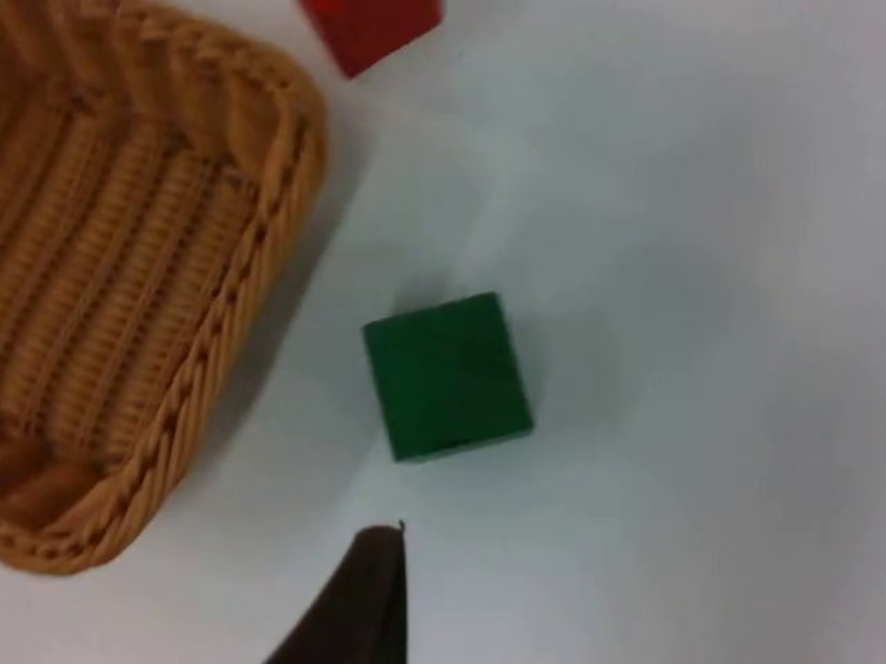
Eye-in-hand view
**Give me the range from the camera to the green cube at 445,363. Answer in centimetres. A rough figure will do. Number only.**
28

**what depth is the basket at 164,137 at
Answer in centimetres. A rough figure will do. Number only.**
35

**More than 7 cm wide: is that true of the green cube at 445,363? Return a boolean.**
False

**Estimate the camera's range to the red cube at 364,31. Answer in centimetres. A rough figure will do. Number only.**
33

